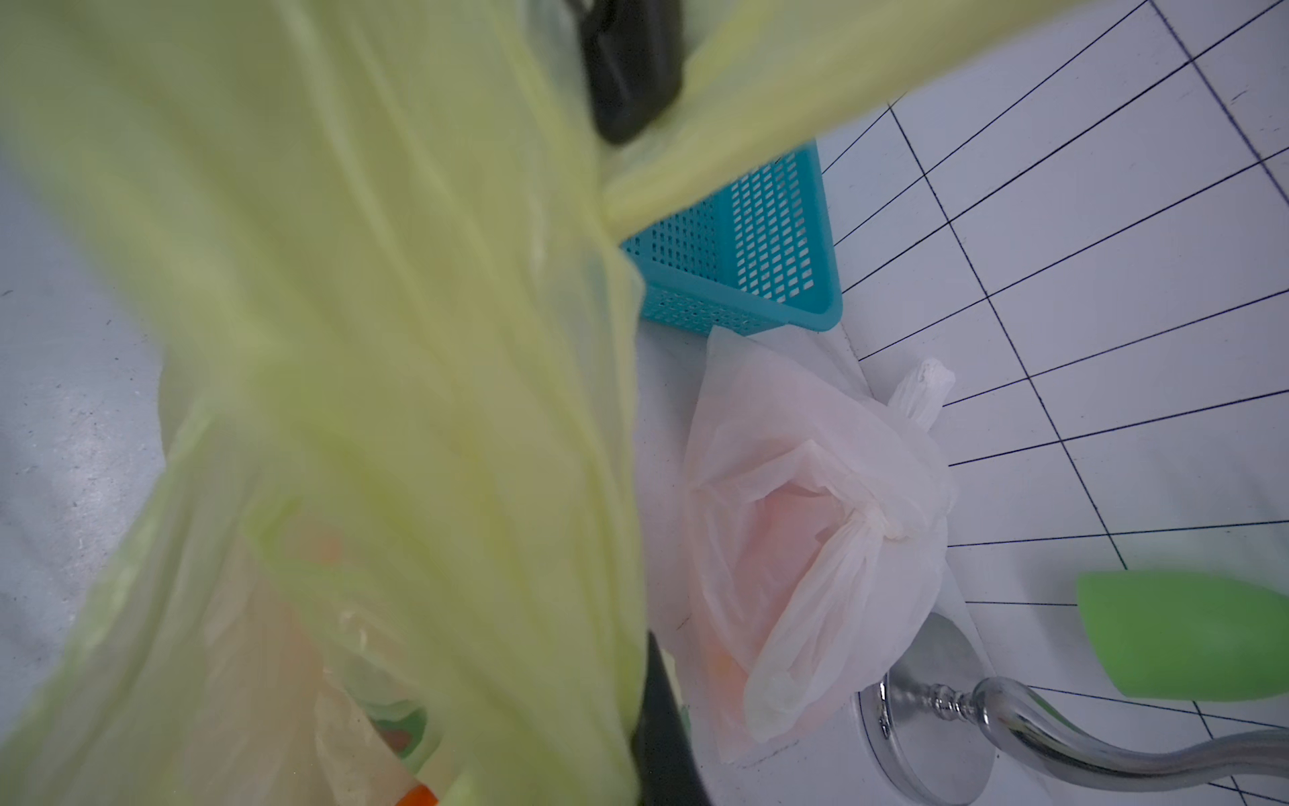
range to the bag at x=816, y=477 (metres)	0.32
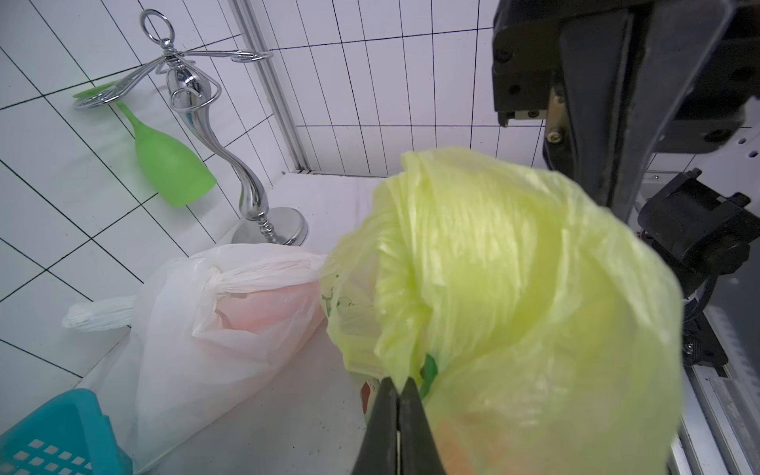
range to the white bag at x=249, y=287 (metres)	0.34
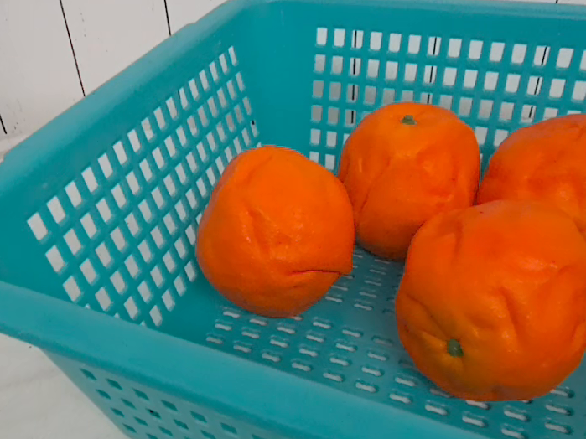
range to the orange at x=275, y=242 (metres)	0.22
